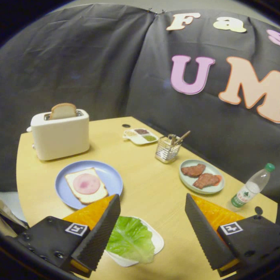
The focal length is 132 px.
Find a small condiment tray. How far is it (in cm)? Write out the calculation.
Location: (140, 136)
Edges: (123, 136), (157, 136)
Span in pixels = 157 - 123 = 34 px
True span ≈ 19.3 cm
Distance = focal length * true span / span in pixels = 132 * 19.3 / 34 = 74.9 cm
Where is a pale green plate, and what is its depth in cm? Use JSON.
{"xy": [186, 182], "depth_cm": 44.0}
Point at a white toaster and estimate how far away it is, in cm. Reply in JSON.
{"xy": [60, 134], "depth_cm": 35.8}
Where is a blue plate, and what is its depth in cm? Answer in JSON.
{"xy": [108, 176], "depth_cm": 40.6}
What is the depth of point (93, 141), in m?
0.592
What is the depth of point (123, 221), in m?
0.291
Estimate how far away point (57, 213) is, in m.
0.233
